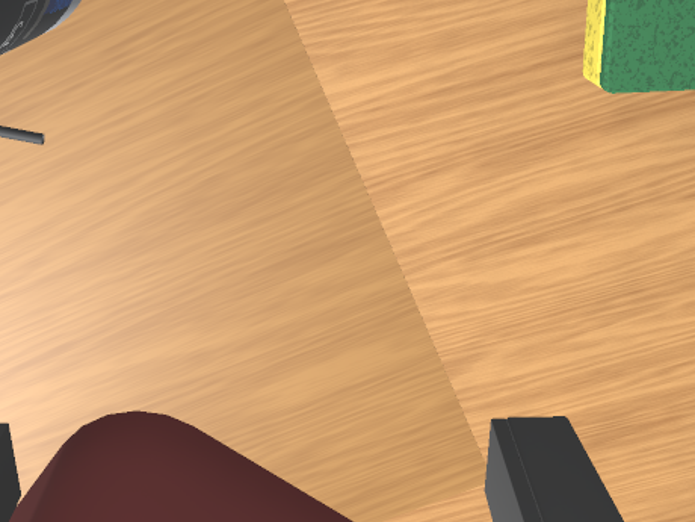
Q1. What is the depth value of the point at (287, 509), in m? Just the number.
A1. 0.33

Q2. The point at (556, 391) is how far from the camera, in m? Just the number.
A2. 0.34

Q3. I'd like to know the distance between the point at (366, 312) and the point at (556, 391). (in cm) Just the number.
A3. 8

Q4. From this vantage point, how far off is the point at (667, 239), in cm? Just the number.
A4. 32

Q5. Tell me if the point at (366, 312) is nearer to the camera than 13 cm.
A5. no

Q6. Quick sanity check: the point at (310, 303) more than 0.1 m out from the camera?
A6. yes

